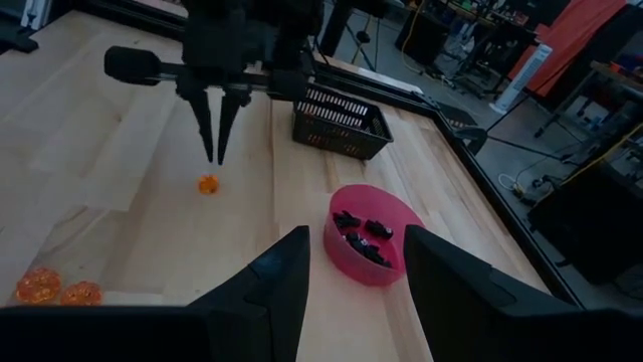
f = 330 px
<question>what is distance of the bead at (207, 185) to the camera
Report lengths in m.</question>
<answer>0.357 m</answer>
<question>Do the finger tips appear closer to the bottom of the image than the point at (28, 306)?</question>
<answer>no</answer>
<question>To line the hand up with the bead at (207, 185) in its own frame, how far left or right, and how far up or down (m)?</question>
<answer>0.139 m to the left and 0.074 m down</answer>
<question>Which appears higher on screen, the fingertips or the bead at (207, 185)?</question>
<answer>the bead at (207, 185)</answer>
